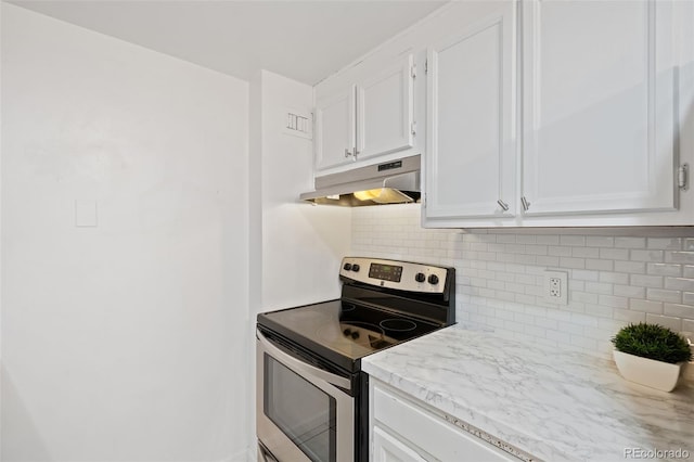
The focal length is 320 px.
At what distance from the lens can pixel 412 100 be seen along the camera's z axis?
1.41m

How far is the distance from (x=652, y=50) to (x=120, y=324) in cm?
216

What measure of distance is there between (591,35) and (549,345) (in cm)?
107

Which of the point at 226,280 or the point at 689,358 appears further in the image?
the point at 226,280

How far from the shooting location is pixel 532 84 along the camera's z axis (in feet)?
3.36

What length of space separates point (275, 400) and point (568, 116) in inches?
66.6

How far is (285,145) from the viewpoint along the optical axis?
1.89 m

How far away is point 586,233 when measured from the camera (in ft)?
3.93

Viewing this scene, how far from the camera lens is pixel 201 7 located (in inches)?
51.4

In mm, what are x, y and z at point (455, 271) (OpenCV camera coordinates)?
(541, 202, 1605)

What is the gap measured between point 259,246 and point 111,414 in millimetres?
1027

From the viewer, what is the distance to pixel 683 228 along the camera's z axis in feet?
3.21

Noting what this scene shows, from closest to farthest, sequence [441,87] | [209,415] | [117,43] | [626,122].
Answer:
[626,122] < [441,87] < [117,43] < [209,415]

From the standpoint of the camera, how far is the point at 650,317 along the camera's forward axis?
3.50 feet

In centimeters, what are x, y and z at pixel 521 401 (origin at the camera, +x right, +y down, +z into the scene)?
(47, 46, 88)

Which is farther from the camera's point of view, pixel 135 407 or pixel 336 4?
pixel 135 407

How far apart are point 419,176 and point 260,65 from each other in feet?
3.59

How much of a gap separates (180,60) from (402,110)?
1204 mm

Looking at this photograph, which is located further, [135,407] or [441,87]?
[135,407]

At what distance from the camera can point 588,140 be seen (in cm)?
91

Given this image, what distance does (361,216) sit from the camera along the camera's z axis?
85.3 inches

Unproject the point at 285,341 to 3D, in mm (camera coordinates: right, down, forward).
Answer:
(-291, 522, 1534)

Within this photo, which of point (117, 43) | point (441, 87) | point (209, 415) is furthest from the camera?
point (209, 415)
